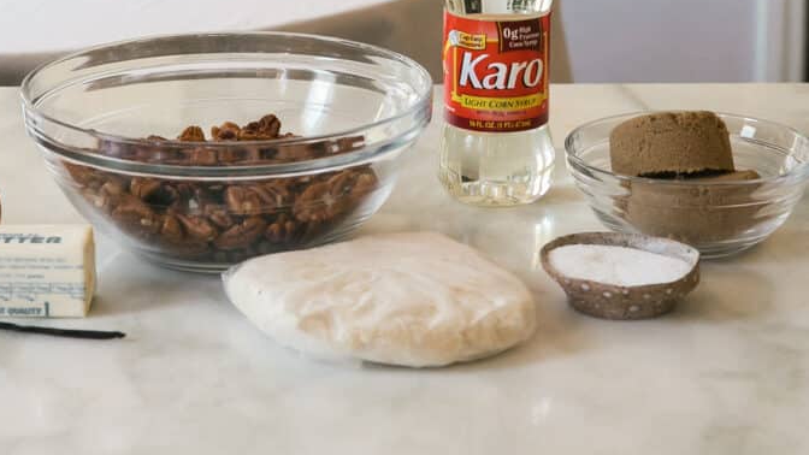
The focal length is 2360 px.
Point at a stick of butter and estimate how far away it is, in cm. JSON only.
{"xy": [13, 271], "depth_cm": 127.3}
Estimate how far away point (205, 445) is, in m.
1.14
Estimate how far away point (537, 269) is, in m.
1.34
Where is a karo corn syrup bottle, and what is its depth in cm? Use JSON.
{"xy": [496, 48], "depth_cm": 136.8}
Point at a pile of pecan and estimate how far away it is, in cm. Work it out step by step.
Location: (226, 202)
Edge pixels: (81, 193), (375, 188)
Apparent size = √((375 − 81)² + (193 − 188)²) = 294 px
Real size ≈ 16.2 cm
Distance from the camera = focal length × real size / apparent size = 2360 × 16.2 / 294 = 130.0 cm
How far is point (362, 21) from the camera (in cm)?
210.9
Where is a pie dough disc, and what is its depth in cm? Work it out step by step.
Location: (387, 300)
Edge pixels: (226, 293), (532, 307)
Apparent size = √((532 − 226)² + (307 − 293)²) = 306 px
Real size ≈ 16.0 cm
Distance from the camera = focal length × real size / apparent size = 2360 × 16.0 / 306 = 123.4 cm
